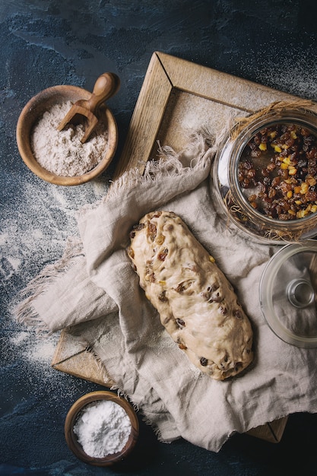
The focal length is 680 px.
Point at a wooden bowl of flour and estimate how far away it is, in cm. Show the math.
Position in the image: (54, 144)
Opposite edges: (23, 107), (103, 170)
Apparent size = sqrt((103 - 23)^2 + (170 - 107)^2) = 102 px
Actual size: about 13.8 cm
Distance from the camera = focal length * actual size / apparent size = 680 * 13.8 / 102 = 92.0 cm
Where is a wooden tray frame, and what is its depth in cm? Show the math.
Position in the image: (143, 152)
Opposite edges: (109, 386), (194, 64)
Apparent size = sqrt((194 - 109)^2 + (386 - 64)^2) = 333 px
Actual size: about 46.0 cm
Distance from the camera = focal length * actual size / apparent size = 680 * 46.0 / 333 = 93.9 cm
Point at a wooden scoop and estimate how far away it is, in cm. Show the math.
Position in the image: (91, 104)
Opposite edges: (61, 130), (115, 74)
Apparent size = sqrt((115 - 61)^2 + (130 - 74)^2) = 78 px
Actual size: about 10.2 cm
Distance from the camera = focal length * actual size / apparent size = 680 * 10.2 / 78 = 88.9 cm
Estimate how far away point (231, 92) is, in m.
0.94
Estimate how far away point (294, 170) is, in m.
0.87
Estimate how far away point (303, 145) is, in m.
0.88
